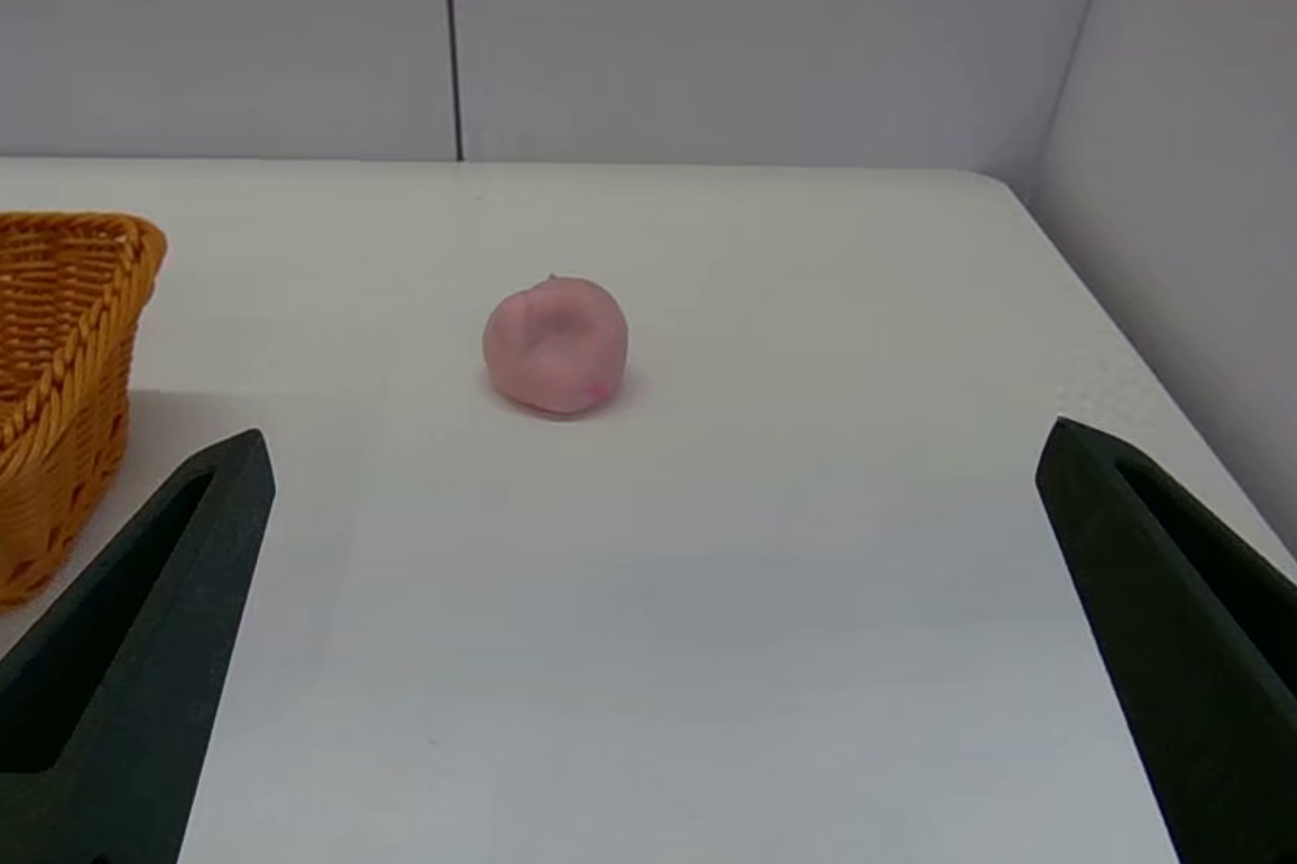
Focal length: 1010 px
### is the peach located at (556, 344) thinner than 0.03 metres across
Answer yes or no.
no

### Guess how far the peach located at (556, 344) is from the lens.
Relative to the camera, the peach located at (556, 344) sits at a depth of 0.450 metres.

